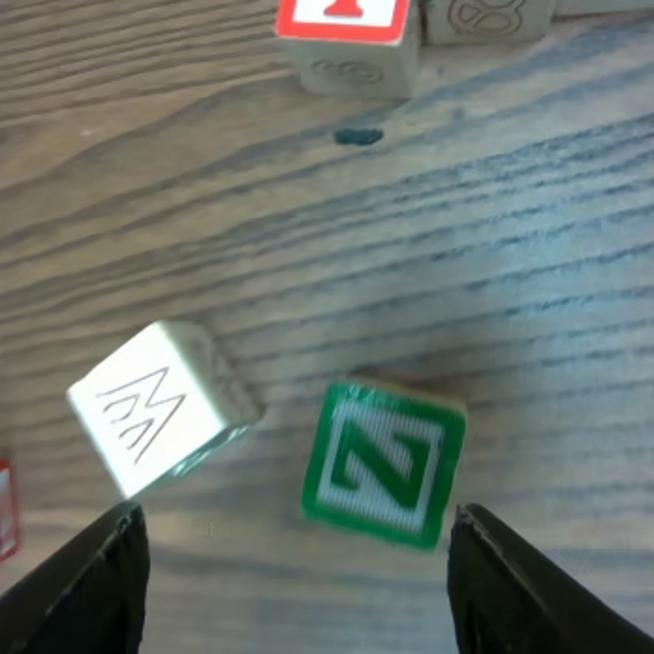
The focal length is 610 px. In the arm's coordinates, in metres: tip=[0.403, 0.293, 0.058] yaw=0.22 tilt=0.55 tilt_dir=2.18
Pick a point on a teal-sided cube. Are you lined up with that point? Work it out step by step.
Teal-sided cube: pixel (389, 429)
Going straight down, the gripper lands at: (332, 491)
Gap right in the image ≈ 0.012 m
Gap up in the image ≈ 0.013 m
Image right, in the arm's axes = (cos(yaw), sin(yaw)) = (cos(0.22), sin(0.22)) = (0.976, 0.218)
Image up, in the arm's axes = (-sin(yaw), cos(yaw)) = (-0.218, 0.976)
Move = gap right · image right + gap up · image up = 0.012 · (0.976, 0.218) + 0.013 · (-0.218, 0.976) = (0.009, 0.015) m
Goal = tip + move = (0.403, 0.293) + (0.009, 0.015) = (0.412, 0.308) m
Length of the move = √(0.009² + 0.015²) = 0.017 m
Lined up (within 0.02 m)? 0.017 < 0.02, so yes
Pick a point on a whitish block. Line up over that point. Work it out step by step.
Whitish block: pixel (164, 406)
Going straight down, the gripper lands at: (332, 491)
Gap right in the image ≈ -0.039 m
Gap up in the image ≈ 0.016 m
Image right, in the arm's axes = (cos(yaw), sin(yaw)) = (cos(0.22), sin(0.22)) = (0.976, 0.218)
Image up, in the arm's axes = (-sin(yaw), cos(yaw)) = (-0.218, 0.976)
Move = gap right · image right + gap up · image up = -0.039 · (0.976, 0.218) + 0.016 · (-0.218, 0.976) = (-0.042, 0.007) m
Goal = tip + move = (0.403, 0.293) + (-0.042, 0.007) = (0.361, 0.300) m
Length of the move = √((-0.042)² + 0.007²) = 0.043 m
Lined up before the move (within 0.02 m)? 0.043 ≥ 0.02, so no
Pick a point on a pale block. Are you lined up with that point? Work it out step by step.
Pale block: pixel (482, 12)
Going straight down, the gripper lands at: (332, 491)
Gap right in the image ≈ 0.033 m
Gap up in the image ≈ 0.110 m
Image right, in the arm's axes = (cos(yaw), sin(yaw)) = (cos(0.22), sin(0.22)) = (0.976, 0.218)
Image up, in the arm's axes = (-sin(yaw), cos(yaw)) = (-0.218, 0.976)
Move = gap right · image right + gap up · image up = 0.033 · (0.976, 0.218) + 0.110 · (-0.218, 0.976) = (0.008, 0.115) m
Goal = tip + move = (0.403, 0.293) + (0.008, 0.115) = (0.411, 0.408) m
Length of the move = √(0.008² + 0.115²) = 0.115 m
Lined up (within 0.02 m)? 0.115 ≥ 0.02, so no
